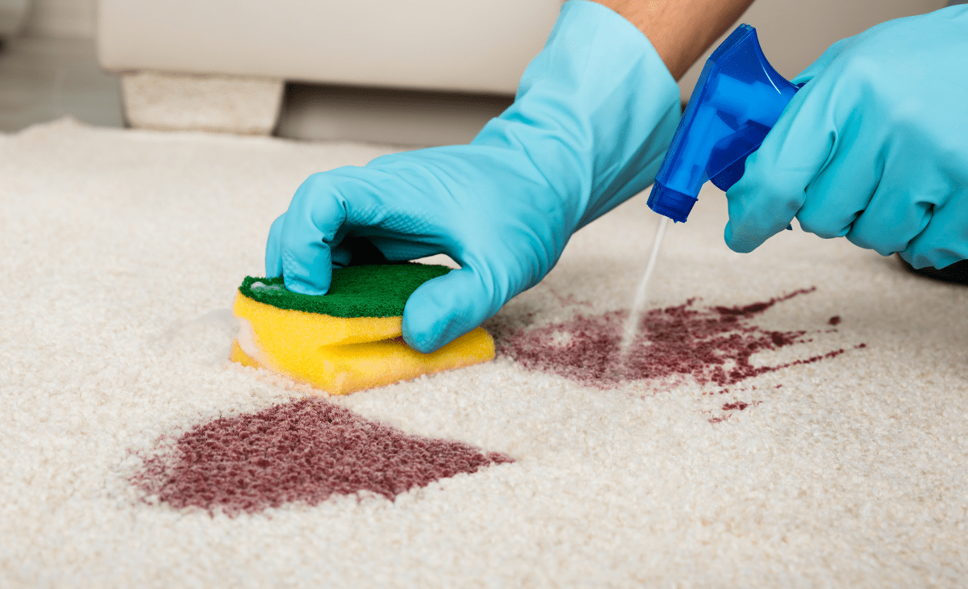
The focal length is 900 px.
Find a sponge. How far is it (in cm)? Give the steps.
Position in the image: (344, 329)
Endpoints: (241, 326), (489, 336)
Span in pixels = sqrt((489 - 241)**2 + (336 - 326)**2) = 248 px
Actual span ~ 9.0 cm
Distance = focal length * actual span / span in pixels = 900 * 9.0 / 248 = 32.7 cm
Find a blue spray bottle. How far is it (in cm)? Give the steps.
Position in the image: (720, 123)
Endpoints: (666, 216), (759, 42)
Span in pixels = sqrt((759 - 666)**2 + (216 - 42)**2) = 197 px
Actual span ~ 7.4 cm
Distance = focal length * actual span / span in pixels = 900 * 7.4 / 197 = 33.8 cm
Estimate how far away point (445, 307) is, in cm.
32.9
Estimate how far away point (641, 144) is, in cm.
41.1
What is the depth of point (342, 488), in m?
0.270
